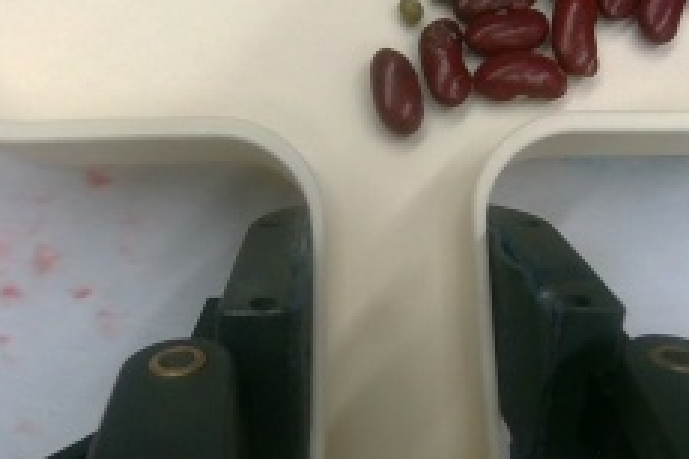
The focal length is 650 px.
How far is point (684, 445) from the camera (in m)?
0.049
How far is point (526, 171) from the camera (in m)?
0.106
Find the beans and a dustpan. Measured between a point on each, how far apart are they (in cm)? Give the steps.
Beans: pixel (541, 25), depth ≈ 10.1 cm
Dustpan: pixel (180, 37), depth ≈ 10.6 cm
Offset in the image plane ≈ 5.8 cm
Depth offset = 10.6 − 10.1 = 0.5 cm
Straight-line distance = √(offset in the image plane² + depth offset²) = √(5.8² + 0.5²) = 5.8 cm
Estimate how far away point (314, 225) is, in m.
0.084
